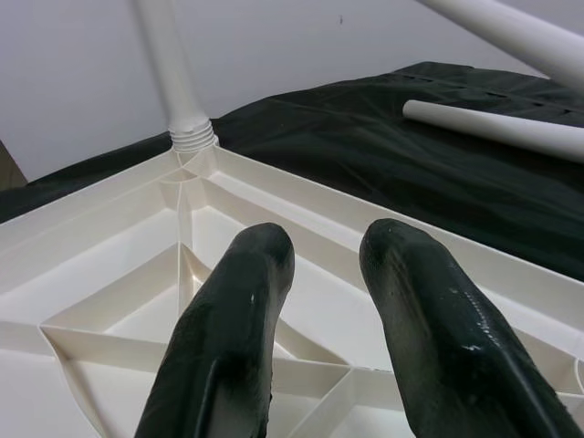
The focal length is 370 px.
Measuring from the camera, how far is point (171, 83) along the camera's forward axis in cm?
36.8

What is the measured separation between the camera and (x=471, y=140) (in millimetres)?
409

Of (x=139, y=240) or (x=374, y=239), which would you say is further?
(x=139, y=240)

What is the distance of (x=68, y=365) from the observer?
8.31 inches

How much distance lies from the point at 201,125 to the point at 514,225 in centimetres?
29.5

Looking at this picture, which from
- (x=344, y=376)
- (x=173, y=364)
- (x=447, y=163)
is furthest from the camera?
(x=447, y=163)

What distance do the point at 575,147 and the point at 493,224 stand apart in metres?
0.15

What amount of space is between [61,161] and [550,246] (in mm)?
502

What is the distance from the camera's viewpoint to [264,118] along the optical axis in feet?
1.61

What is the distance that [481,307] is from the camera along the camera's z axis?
6.3 centimetres

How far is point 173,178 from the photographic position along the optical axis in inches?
14.18

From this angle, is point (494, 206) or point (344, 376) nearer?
point (344, 376)

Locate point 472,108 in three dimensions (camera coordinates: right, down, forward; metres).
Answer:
(0.238, -0.143, 0.483)

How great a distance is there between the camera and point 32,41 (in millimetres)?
382

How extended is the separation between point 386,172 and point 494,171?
0.334ft

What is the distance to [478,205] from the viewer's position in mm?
307

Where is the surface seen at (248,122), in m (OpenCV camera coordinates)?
(-0.057, -0.124, 0.485)

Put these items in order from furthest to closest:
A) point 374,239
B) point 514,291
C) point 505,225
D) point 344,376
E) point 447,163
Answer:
point 447,163 → point 505,225 → point 514,291 → point 344,376 → point 374,239

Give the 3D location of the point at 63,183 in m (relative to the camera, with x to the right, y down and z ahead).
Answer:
(-0.248, -0.036, 0.399)

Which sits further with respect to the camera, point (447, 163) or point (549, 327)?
point (447, 163)

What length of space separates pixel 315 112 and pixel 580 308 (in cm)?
37.6

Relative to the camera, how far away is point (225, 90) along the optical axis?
499mm

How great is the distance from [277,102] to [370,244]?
472 mm
